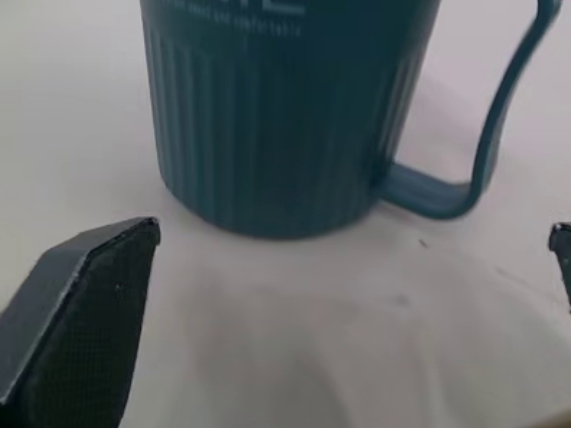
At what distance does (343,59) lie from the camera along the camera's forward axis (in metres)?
0.13

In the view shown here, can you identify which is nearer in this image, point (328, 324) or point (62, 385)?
point (62, 385)

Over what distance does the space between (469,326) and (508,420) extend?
0.03 m

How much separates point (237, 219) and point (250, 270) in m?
0.01

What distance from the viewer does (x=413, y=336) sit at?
150 millimetres

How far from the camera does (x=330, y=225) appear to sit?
0.17 metres

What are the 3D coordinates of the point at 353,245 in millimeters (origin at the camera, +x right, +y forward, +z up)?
(21, 172, -10)

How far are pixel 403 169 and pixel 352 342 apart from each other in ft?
0.17

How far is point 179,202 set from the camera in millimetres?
178

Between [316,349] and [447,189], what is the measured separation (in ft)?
0.19

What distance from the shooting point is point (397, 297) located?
0.16 m

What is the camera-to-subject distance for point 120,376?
0.08 meters

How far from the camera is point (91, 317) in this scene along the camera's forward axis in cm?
7.2

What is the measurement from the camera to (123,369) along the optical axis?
0.09 m

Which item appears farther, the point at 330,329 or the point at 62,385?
the point at 330,329

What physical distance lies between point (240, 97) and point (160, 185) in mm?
60

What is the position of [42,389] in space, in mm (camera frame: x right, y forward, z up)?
(-26, 60, -19)

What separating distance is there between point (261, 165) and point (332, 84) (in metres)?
0.03

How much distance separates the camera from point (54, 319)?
0.06m

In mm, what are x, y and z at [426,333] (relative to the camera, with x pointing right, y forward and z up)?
(37, 151, -32)
